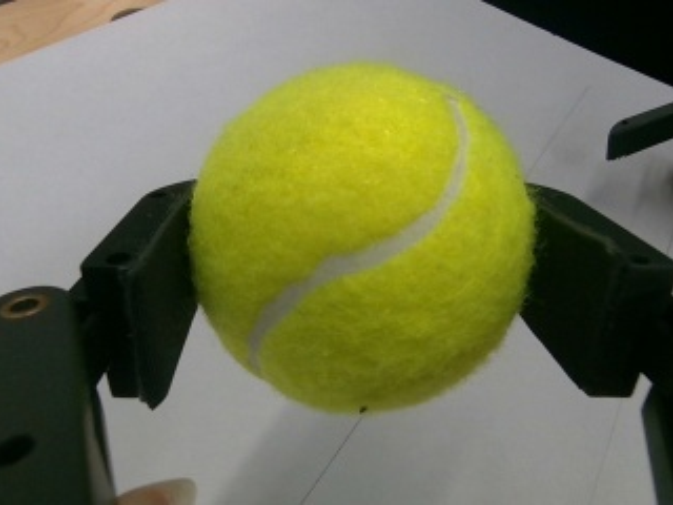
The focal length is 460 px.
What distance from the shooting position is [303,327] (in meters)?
0.08

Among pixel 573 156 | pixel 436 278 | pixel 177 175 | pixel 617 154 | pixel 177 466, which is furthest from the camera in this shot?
pixel 573 156

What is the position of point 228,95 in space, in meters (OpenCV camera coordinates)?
(-0.071, -0.103, 0.298)

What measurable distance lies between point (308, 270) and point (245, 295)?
14 mm

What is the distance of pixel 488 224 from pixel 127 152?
232mm

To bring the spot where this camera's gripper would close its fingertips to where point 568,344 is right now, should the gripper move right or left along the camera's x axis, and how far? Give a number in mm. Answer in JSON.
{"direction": "right", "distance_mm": 44}

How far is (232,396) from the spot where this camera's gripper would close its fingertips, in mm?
109

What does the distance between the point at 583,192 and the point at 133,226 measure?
297 mm

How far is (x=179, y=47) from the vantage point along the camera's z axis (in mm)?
323

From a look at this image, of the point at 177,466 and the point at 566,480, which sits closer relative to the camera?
the point at 177,466

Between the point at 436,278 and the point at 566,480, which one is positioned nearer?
the point at 436,278

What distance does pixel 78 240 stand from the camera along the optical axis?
0.21 m

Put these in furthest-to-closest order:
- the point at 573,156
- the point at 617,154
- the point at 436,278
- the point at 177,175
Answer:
the point at 573,156, the point at 617,154, the point at 177,175, the point at 436,278

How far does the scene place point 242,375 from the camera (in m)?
0.19

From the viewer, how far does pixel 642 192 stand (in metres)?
0.31

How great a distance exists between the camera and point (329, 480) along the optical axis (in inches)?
6.79

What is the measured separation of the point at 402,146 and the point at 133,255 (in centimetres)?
4.9

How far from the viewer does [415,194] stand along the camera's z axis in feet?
0.24

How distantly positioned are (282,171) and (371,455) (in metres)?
0.14

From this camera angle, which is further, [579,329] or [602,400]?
[602,400]

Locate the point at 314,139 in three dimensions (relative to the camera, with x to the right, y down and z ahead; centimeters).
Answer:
(-0.4, -1.9, 7.5)

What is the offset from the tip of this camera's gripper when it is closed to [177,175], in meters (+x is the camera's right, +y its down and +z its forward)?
(-0.089, -0.038, 0.141)

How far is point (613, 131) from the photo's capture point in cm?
27.0

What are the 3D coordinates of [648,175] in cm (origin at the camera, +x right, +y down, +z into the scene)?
(22.0, -5.4, 32.6)

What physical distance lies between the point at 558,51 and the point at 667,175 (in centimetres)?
15.8

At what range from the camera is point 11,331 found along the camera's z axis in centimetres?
6.6

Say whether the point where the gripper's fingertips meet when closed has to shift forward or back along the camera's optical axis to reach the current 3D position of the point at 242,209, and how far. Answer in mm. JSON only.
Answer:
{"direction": "back", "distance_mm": 28}
